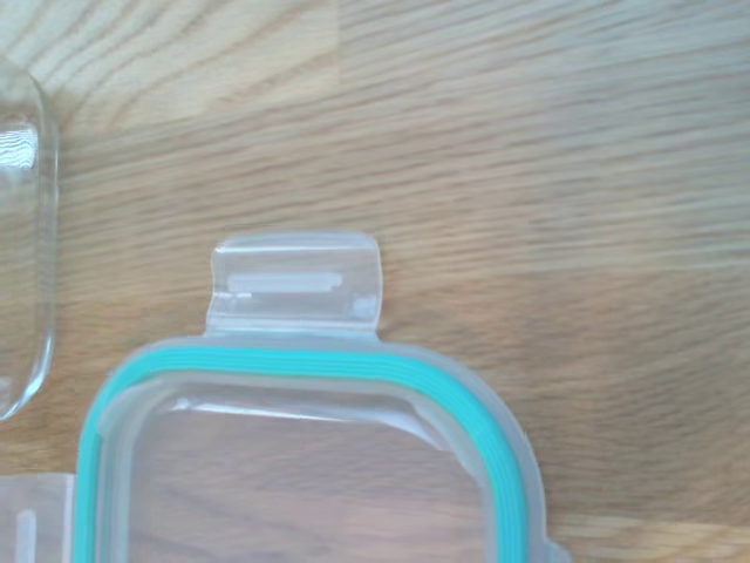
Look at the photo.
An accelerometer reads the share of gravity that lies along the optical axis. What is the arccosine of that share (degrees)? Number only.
25
